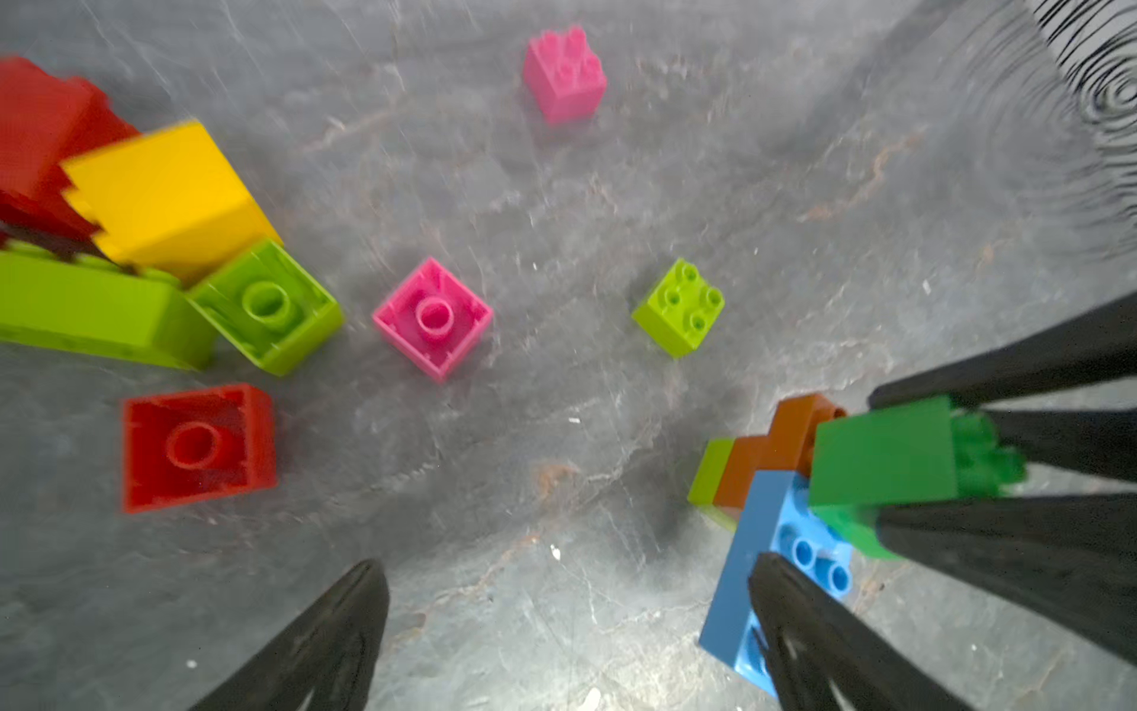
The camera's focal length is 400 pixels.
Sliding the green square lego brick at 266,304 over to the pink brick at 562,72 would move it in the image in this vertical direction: up.
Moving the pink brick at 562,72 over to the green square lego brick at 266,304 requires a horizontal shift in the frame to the left.
